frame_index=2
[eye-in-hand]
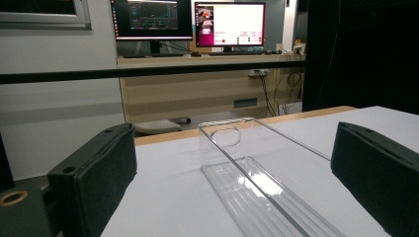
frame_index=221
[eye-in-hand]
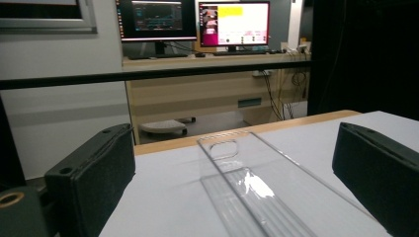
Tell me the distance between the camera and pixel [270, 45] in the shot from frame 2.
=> 479.6 centimeters
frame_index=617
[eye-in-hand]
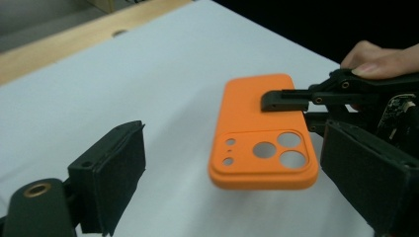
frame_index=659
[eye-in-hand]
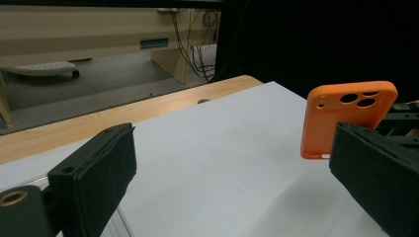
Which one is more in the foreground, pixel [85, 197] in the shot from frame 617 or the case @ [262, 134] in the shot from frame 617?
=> pixel [85, 197] in the shot from frame 617
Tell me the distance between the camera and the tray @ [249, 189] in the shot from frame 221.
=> 33.4 centimeters
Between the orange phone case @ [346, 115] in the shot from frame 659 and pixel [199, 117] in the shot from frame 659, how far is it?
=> 28.6 centimeters
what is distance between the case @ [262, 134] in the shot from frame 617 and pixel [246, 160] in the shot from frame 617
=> 3.0 centimeters
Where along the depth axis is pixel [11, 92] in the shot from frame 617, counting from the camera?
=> 29.2 centimeters
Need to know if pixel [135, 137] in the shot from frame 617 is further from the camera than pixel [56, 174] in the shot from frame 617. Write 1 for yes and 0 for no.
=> 0
